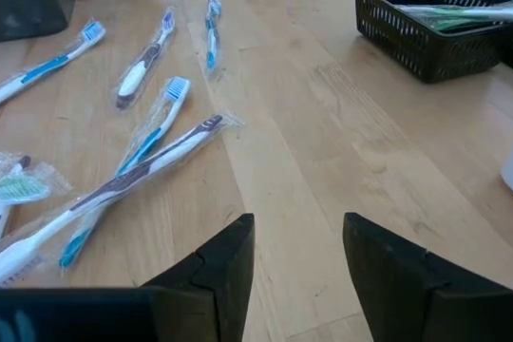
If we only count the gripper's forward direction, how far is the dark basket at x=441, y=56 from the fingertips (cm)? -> 18.2
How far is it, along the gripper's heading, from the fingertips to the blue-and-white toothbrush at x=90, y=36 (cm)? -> 30.2
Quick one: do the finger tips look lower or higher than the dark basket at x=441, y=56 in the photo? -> lower
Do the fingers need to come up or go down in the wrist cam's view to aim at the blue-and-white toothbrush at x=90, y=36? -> up
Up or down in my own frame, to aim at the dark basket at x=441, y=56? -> up
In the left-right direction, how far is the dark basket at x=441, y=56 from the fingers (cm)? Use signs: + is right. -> +13.5
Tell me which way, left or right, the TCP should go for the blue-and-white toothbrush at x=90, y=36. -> left
